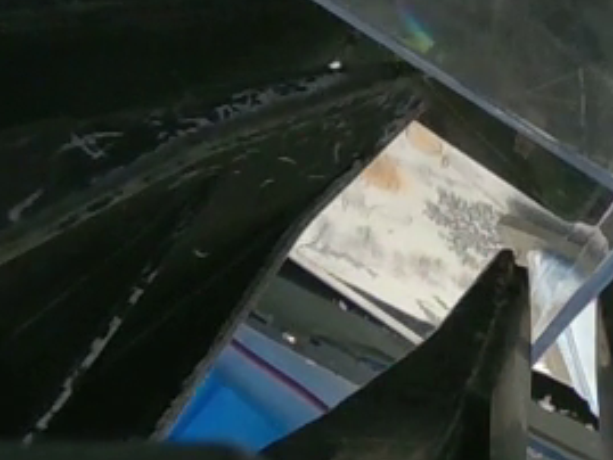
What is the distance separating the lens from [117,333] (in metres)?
0.151

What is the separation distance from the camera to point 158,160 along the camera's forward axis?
0.126 meters

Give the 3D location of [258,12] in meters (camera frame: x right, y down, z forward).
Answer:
(-0.006, -0.032, 0.148)

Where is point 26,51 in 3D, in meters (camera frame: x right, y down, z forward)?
(-0.034, -0.023, 0.136)

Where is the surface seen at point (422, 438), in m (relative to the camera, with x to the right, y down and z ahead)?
(0.010, 0.017, 0.081)

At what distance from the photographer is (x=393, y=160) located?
0.291 meters

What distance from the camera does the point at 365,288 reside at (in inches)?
16.68

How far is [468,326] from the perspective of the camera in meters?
0.111

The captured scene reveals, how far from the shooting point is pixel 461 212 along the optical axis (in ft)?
0.950

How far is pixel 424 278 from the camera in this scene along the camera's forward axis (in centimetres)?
36.4

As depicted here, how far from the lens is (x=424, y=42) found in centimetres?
14.9

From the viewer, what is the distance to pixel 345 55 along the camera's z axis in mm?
162
